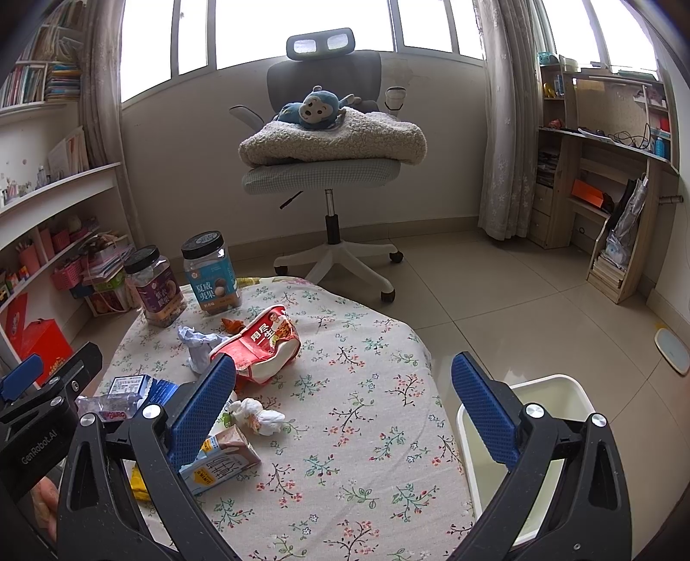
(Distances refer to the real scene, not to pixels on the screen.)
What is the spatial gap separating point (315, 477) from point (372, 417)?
4.24 inches

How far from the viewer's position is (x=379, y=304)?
95.6 cm

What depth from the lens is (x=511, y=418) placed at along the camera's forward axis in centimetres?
6.3

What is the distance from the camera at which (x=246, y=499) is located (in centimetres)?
21.0

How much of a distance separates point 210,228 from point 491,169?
5.050 ft

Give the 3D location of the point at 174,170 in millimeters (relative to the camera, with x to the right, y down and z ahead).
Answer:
(-888, -585, 1093)

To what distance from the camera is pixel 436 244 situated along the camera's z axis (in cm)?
135.8

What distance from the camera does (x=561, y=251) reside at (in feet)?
3.948

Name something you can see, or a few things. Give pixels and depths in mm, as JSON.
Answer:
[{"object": "table", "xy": [370, 414], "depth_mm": 312}]

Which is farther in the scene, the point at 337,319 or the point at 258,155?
the point at 258,155

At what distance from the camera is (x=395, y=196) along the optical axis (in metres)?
1.388

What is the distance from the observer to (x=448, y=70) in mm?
1049

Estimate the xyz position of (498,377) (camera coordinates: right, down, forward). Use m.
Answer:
(0.427, 0.264, 0.617)

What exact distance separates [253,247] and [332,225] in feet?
1.944

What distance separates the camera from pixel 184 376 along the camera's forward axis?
37.7 centimetres

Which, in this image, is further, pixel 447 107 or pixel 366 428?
pixel 447 107

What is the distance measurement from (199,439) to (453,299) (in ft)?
3.255

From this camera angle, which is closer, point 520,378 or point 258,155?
point 520,378
